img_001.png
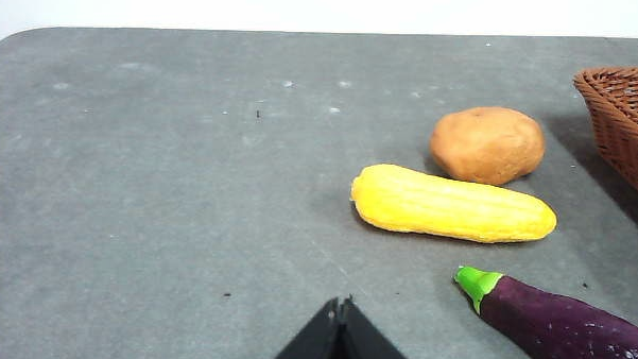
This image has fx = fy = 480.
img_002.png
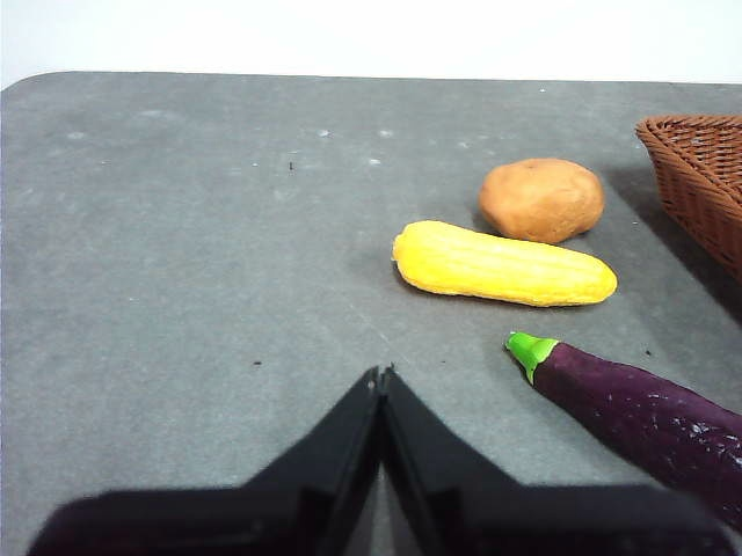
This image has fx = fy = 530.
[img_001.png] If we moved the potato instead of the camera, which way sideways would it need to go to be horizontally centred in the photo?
left
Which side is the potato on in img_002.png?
right
